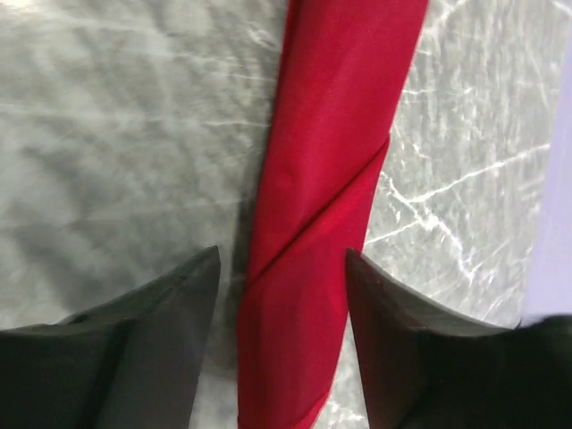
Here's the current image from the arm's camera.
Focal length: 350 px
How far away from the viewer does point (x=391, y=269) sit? 0.268 m
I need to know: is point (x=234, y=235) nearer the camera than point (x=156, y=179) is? no
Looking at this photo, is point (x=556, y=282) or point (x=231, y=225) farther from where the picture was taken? point (x=556, y=282)
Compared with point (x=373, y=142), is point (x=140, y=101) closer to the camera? yes
